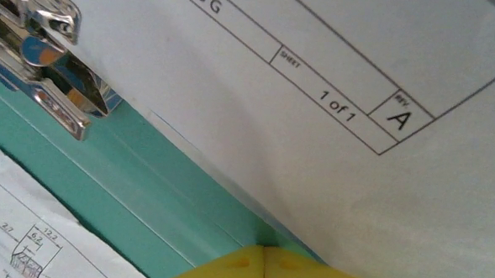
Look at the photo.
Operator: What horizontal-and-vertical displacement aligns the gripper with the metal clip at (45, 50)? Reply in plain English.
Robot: Shift 4.7 cm left and 5.9 cm up.
